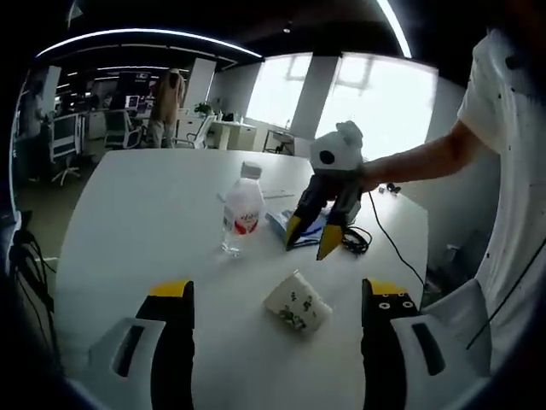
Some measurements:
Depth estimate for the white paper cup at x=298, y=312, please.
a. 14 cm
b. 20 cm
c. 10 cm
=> b. 20 cm
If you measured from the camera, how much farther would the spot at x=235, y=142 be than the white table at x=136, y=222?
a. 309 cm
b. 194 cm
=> a. 309 cm
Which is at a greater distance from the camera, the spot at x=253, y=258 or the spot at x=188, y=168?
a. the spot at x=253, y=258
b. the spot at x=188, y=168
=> b. the spot at x=188, y=168
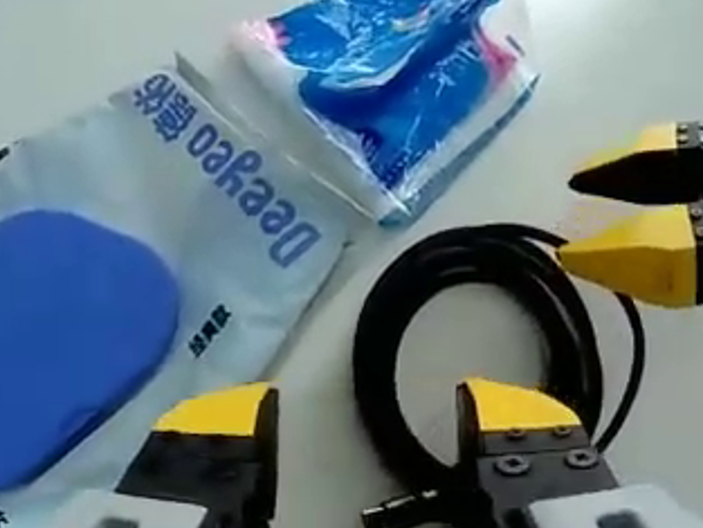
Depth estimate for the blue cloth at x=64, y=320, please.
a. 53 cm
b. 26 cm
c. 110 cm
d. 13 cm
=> d. 13 cm
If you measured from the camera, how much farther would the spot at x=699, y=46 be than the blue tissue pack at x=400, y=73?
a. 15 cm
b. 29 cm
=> a. 15 cm
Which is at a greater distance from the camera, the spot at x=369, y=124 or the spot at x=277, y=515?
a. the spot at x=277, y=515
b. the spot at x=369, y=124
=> b. the spot at x=369, y=124
